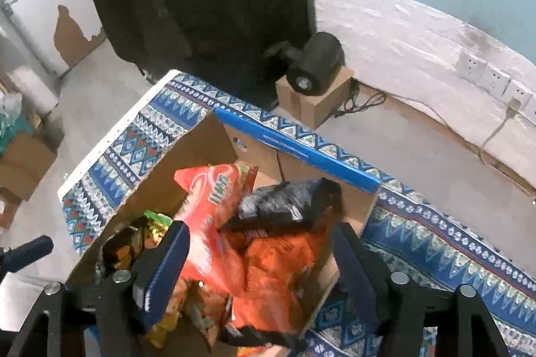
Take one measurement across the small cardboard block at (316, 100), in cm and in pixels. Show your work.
True size ≈ 25.8 cm
Opposite edges: (279, 106), (349, 95)
Size in pixels = √((349 - 279)² + (106 - 95)²) = 71 px
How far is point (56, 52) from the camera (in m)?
1.567
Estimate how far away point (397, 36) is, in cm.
62.0
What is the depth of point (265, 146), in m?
0.311
